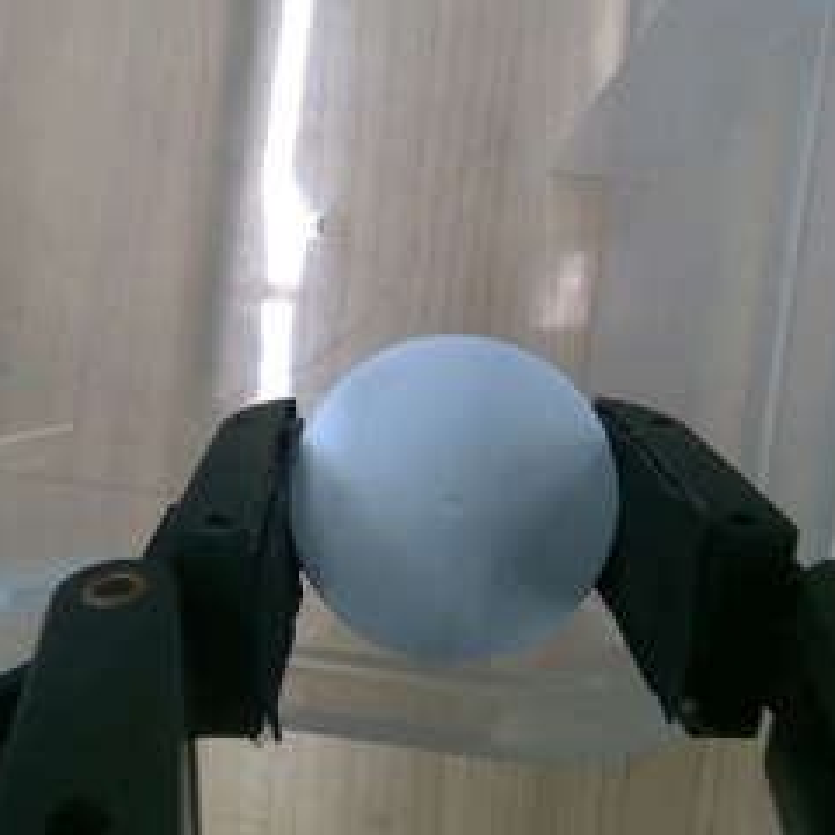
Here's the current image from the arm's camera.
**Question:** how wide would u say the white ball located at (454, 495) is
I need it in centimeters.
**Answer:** 3.9 cm

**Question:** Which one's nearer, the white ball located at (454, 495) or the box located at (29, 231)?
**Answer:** The white ball

